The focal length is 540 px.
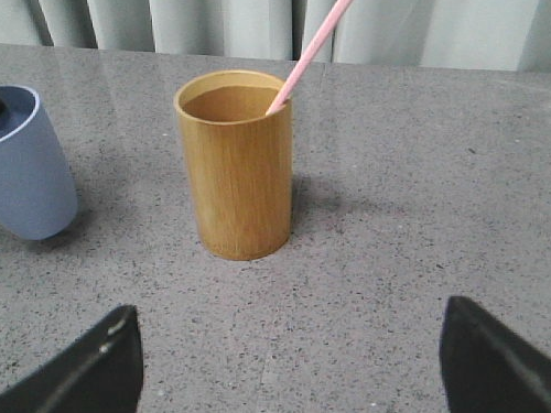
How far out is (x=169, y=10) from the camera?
708mm

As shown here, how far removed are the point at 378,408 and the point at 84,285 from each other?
0.233 m

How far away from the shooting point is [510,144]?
556 millimetres

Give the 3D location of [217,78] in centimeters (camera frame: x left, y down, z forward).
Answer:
(4.3, -9.6, 40.7)

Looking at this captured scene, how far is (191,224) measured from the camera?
47.1cm

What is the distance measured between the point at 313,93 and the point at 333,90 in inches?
0.98

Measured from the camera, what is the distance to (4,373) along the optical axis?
362 mm

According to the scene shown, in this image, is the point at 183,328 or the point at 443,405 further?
the point at 183,328

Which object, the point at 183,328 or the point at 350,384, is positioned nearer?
the point at 350,384

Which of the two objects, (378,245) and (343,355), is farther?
(378,245)

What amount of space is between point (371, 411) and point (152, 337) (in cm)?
15.5

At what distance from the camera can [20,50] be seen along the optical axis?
2.448ft

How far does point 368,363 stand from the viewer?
361 millimetres

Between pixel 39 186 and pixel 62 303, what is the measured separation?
8.7 cm

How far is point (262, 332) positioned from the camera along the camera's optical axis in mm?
382

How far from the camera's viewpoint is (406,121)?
594mm

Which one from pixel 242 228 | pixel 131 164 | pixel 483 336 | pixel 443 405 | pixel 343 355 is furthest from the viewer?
pixel 131 164

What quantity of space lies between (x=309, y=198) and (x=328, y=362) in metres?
0.172

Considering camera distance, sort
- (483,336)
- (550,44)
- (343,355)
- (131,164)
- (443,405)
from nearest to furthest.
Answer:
(483,336) < (443,405) < (343,355) < (131,164) < (550,44)

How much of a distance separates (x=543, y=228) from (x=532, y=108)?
0.692 feet

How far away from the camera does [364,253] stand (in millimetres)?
438

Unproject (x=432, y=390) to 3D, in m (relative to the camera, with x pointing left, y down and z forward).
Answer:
(-0.099, 0.116, 0.346)

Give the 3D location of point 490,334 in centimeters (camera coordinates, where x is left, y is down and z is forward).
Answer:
(-3.7, 2.2, 9.5)
